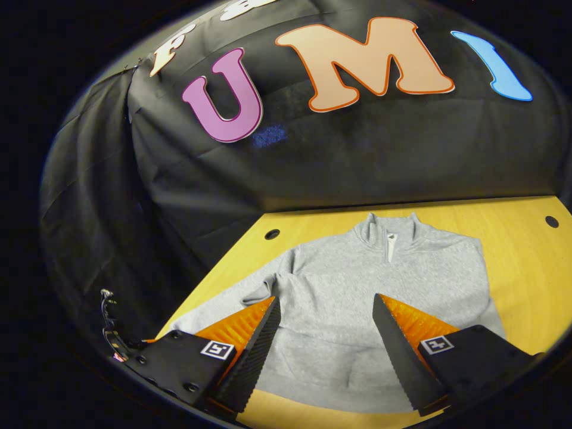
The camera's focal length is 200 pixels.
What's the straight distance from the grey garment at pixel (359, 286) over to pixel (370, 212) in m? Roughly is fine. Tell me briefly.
Around 0.24 m.

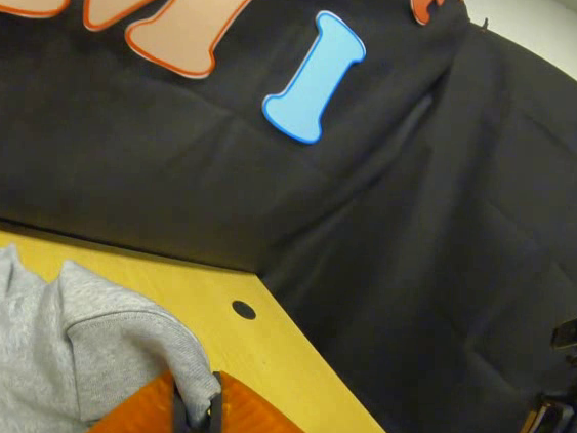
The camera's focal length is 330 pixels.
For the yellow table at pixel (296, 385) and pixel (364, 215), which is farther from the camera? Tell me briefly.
Probably pixel (364, 215).

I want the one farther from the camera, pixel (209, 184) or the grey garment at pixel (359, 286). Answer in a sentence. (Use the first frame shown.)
It would be pixel (209, 184).

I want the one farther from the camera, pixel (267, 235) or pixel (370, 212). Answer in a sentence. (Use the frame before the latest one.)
Pixel (267, 235) is further away.

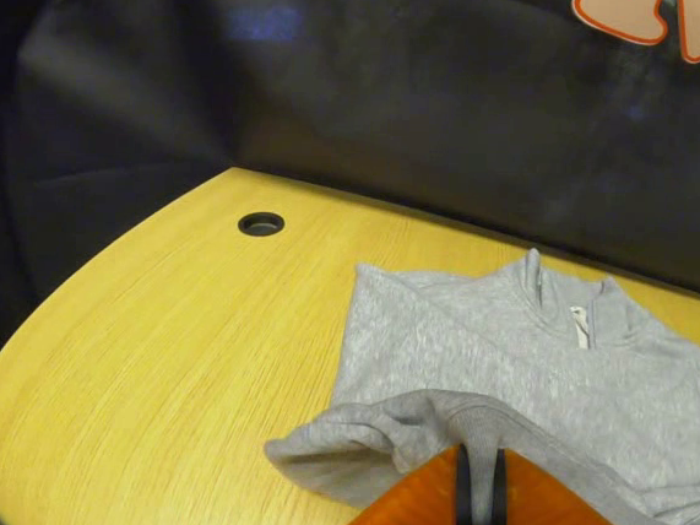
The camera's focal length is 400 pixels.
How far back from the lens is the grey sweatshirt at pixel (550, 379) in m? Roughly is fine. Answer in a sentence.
Its depth is about 0.26 m.

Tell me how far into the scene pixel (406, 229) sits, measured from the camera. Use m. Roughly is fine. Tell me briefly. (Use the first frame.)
About 0.36 m from the camera.

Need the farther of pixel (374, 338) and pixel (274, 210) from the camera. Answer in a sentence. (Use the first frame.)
It's pixel (274, 210).

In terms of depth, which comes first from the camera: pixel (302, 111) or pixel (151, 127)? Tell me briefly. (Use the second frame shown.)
Pixel (151, 127), it seems.

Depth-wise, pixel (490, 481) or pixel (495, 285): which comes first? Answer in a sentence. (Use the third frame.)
That would be pixel (490, 481).

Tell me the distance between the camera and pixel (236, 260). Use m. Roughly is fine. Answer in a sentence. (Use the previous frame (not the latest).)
It's 0.59 m away.

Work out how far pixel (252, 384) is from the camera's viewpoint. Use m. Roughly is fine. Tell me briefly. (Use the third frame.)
Roughly 0.26 m from the viewpoint.

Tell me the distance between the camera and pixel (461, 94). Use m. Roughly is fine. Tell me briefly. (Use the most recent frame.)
About 0.38 m from the camera.

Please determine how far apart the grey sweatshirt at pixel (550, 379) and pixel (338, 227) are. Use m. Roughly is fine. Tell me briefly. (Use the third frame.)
Close to 0.30 m.

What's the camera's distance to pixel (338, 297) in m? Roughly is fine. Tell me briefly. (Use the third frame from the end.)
Approximately 0.31 m.

